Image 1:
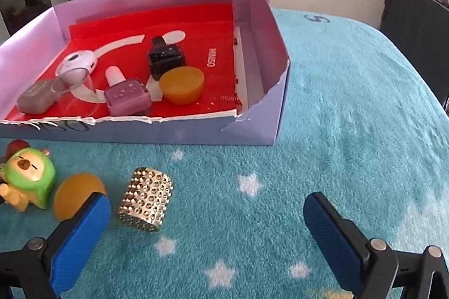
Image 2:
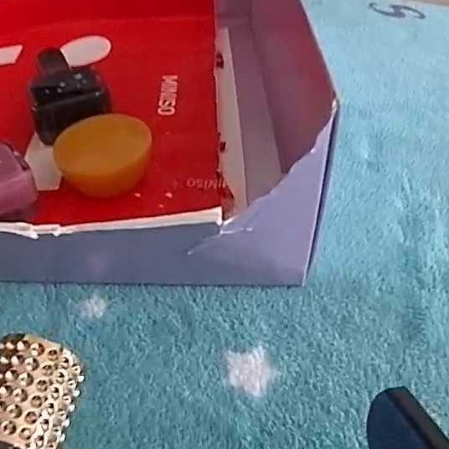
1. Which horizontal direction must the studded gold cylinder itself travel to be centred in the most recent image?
Right.
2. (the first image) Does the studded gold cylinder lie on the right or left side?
Left.
